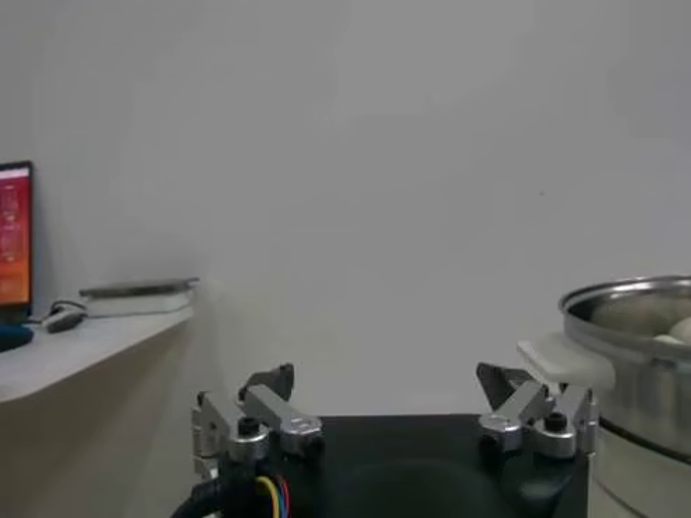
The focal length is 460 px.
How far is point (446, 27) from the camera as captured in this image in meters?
0.632

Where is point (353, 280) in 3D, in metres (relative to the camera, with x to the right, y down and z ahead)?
(0.013, 0.032, 0.683)

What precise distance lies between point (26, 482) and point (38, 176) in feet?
1.670

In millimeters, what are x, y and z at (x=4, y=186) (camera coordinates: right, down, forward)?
(-519, -110, 719)

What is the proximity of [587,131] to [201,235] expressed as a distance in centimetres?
57.3

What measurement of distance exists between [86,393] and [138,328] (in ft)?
0.927

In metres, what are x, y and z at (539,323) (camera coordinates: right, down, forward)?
(0.281, 0.093, 0.656)

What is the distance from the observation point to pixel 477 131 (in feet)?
2.100

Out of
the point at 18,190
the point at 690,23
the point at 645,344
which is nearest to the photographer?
the point at 645,344

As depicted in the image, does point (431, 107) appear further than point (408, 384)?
No

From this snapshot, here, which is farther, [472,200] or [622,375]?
[472,200]

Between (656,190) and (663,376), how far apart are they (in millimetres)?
455

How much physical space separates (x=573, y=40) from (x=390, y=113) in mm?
264

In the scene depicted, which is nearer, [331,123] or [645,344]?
[645,344]

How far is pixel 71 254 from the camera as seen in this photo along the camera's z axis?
0.734m

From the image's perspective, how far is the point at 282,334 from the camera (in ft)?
2.318

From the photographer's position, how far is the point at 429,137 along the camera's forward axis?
65.0 cm

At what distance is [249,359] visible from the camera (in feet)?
2.354

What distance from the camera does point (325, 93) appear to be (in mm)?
663

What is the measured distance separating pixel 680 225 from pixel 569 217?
0.494 ft

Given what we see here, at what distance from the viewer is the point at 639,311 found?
456 mm

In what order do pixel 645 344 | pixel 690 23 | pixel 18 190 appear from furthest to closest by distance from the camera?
pixel 18 190
pixel 690 23
pixel 645 344

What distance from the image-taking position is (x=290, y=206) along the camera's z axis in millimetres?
685
